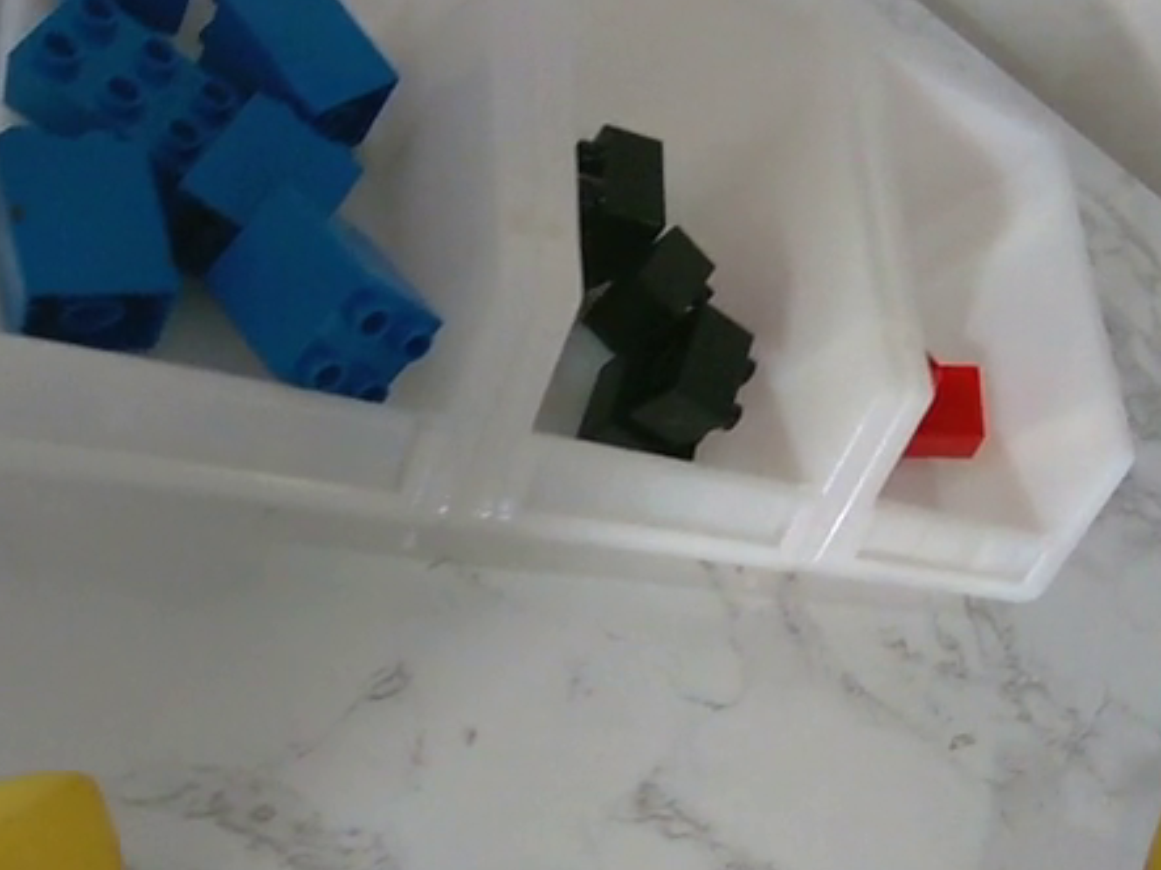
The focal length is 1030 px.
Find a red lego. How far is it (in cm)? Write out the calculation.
Location: (952, 428)
Edge pixels: (942, 458), (958, 365)
Size in the image = √((958 − 942)² + (458 − 365)²) = 94 px
Actual size ≈ 3.6 cm
Depth = focal length × actual size ÷ size in the image = 1030 × 3.6 ÷ 94 = 39.4 cm
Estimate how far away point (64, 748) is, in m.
0.222
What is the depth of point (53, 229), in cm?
21.9
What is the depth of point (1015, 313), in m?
0.397
